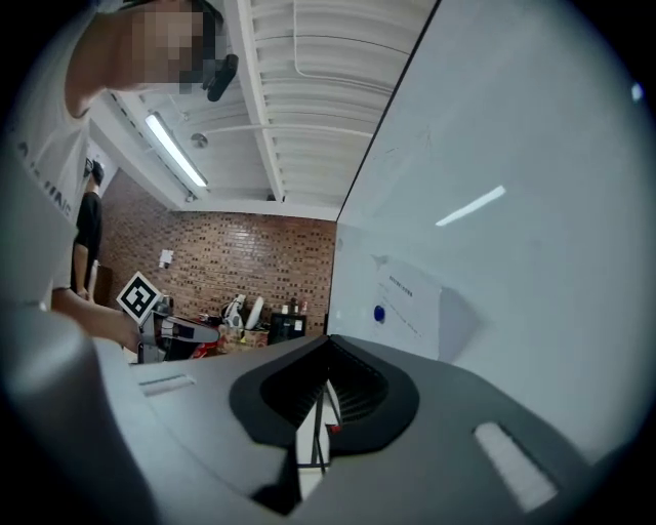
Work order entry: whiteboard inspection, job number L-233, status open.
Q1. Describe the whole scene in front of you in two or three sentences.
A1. You are in a room with a brick wall and a white ribbed ceiling with a lit tube light. A large whiteboard fills the right side, with a sheet of paper on it, and a person in a white shirt with a blurred face stands at the left. Near the brick wall are a black-and-white square marker and a cluttered area of assorted items.

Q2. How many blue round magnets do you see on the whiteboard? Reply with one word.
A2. One

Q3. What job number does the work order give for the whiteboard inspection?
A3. Job number L-233

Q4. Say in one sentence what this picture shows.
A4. A fisheye view past a dark gripper shows a whiteboard on the right, a brick wall behind, and a person in a white shirt on the left.

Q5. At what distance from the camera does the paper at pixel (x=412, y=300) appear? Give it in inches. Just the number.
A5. 7.7

